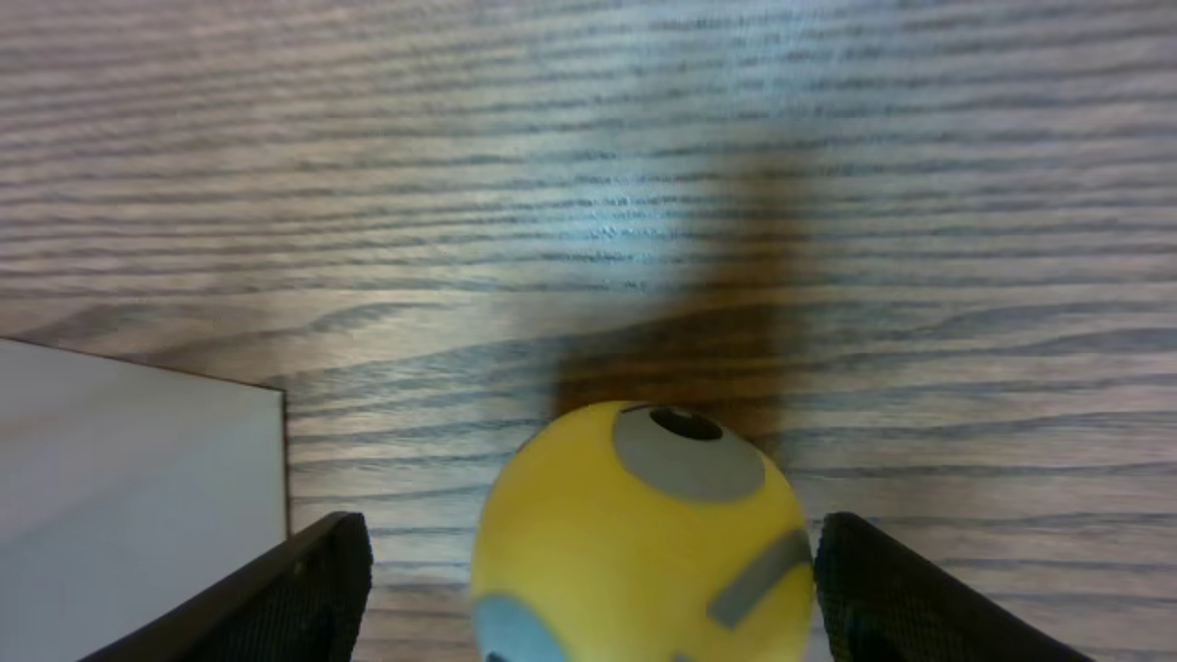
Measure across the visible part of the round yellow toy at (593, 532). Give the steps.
True span: about 5.0 cm
Edge pixels: (479, 532), (804, 532)
Span in pixels = 804 - 479 = 325 px
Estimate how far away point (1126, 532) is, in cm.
11.6
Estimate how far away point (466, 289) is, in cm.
13.2
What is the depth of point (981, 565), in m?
0.124
